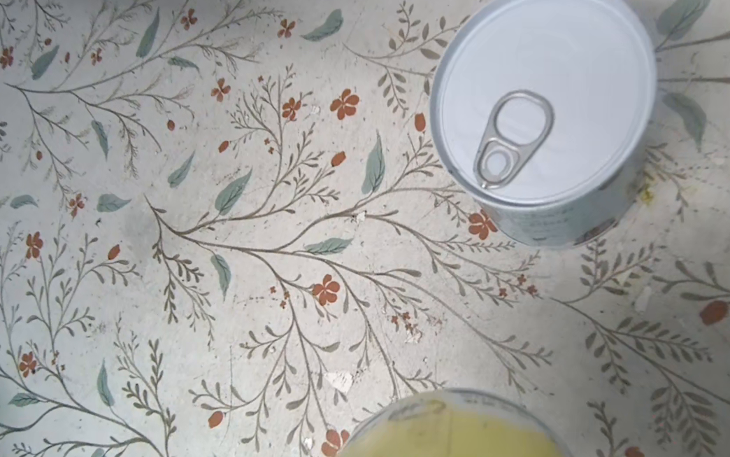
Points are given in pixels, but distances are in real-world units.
the spot at [403, 390] to the spot at [507, 199] dist: 10.7 cm
true distance the spot at [383, 262] to the spot at [531, 185]: 10.3 cm
the spot at [66, 267] to the spot at [477, 102] straight line: 31.2 cm
